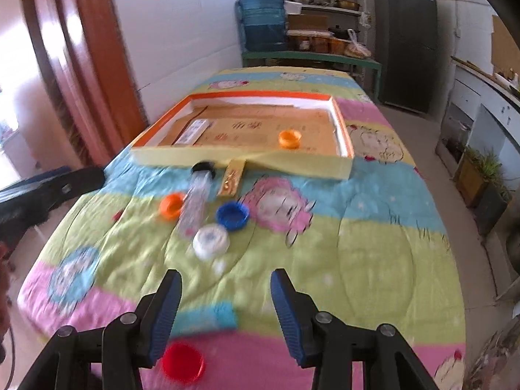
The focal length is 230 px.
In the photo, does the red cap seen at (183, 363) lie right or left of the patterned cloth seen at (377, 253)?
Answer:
left
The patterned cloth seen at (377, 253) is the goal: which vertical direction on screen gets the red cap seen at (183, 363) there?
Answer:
up
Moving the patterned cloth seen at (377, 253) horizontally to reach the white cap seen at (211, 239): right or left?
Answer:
left
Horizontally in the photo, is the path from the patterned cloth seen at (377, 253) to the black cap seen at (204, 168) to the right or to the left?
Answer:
left
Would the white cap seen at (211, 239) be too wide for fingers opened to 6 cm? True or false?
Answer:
false
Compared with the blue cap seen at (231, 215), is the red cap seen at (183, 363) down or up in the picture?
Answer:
down
